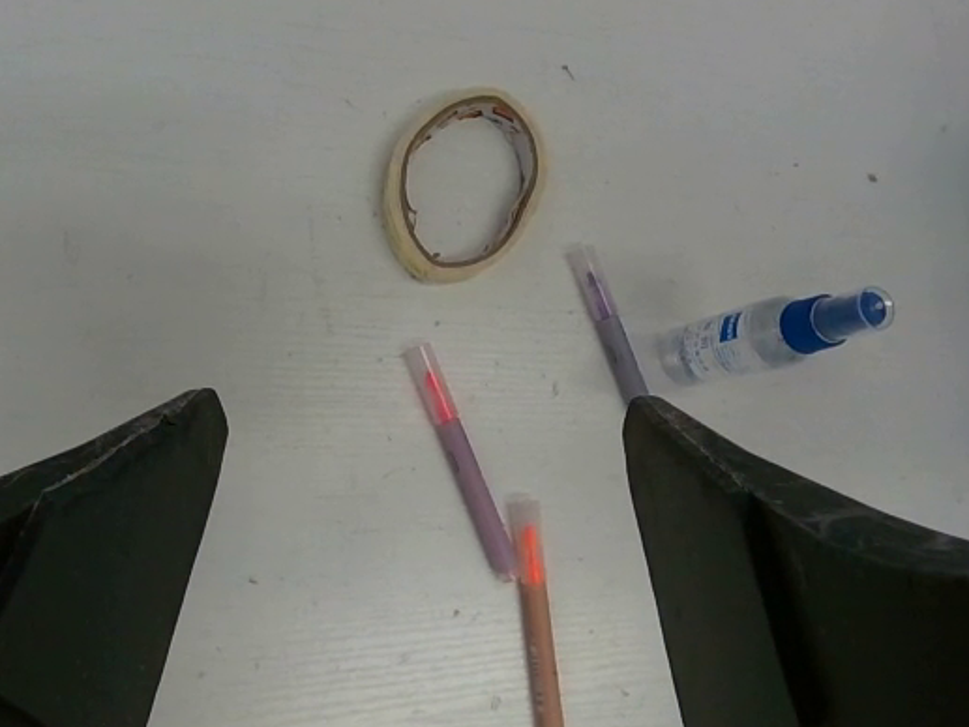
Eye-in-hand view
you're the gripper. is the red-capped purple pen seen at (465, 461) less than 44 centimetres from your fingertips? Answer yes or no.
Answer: yes
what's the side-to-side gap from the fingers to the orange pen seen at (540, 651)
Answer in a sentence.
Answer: I'd say 4.9 centimetres right.
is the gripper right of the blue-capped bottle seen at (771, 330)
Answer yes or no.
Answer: no
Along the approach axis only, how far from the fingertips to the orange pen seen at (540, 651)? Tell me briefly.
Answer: Still 1.9 centimetres.
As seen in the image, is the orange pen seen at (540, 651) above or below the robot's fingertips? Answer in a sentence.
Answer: The orange pen seen at (540, 651) appears below the robot's fingertips in the image.
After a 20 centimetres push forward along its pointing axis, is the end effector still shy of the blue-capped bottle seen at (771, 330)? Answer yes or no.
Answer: no
